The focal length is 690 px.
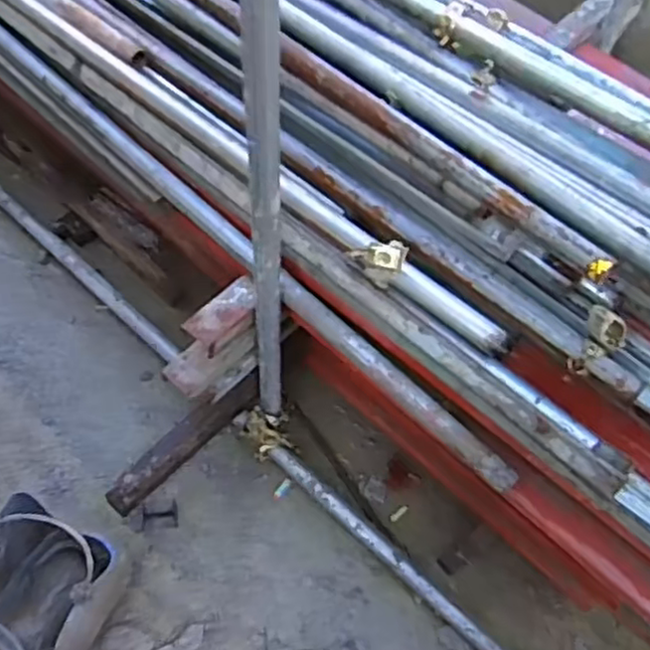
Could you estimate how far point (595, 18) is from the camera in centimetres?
195.6

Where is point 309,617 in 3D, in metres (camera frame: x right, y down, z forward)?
(-0.032, 0.647, 1.498)

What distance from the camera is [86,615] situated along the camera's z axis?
1317mm

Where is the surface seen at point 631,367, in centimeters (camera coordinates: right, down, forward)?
(54.1, 7.8, 120.0)

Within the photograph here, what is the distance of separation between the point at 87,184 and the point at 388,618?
1.411m

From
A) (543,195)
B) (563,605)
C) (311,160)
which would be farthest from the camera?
(563,605)

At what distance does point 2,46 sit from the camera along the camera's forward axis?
1624 millimetres

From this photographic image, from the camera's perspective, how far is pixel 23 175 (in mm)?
2007

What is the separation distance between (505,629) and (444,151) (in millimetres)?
1021

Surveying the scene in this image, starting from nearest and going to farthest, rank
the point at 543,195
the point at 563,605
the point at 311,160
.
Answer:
1. the point at 543,195
2. the point at 311,160
3. the point at 563,605

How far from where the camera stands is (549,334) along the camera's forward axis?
3.673ft

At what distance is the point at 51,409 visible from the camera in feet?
5.623

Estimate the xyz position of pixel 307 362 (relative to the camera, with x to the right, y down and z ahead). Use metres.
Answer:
(-0.041, 0.097, 1.700)

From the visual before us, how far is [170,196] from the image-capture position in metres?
1.426

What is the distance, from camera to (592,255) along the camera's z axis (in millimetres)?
1041

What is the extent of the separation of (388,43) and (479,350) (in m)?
0.635

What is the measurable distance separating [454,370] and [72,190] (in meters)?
1.306

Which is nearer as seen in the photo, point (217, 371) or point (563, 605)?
point (217, 371)

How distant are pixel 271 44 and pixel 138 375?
108.4 centimetres

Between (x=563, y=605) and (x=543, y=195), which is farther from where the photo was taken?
(x=563, y=605)

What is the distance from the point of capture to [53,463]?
64.81 inches

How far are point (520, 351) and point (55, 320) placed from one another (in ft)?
3.897
